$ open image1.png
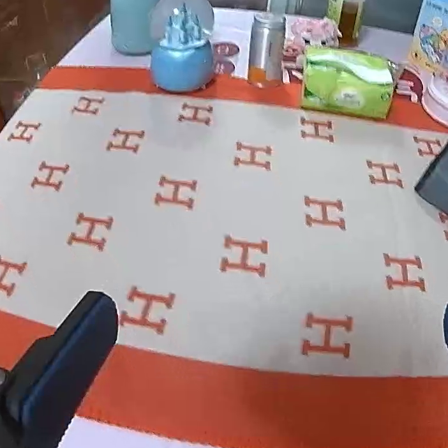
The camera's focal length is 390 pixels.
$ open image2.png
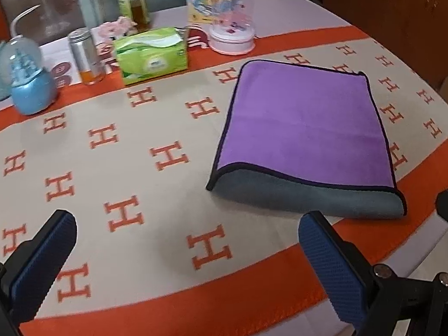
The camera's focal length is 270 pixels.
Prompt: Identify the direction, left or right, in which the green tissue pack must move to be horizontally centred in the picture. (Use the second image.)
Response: right

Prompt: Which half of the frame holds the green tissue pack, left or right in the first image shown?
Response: right

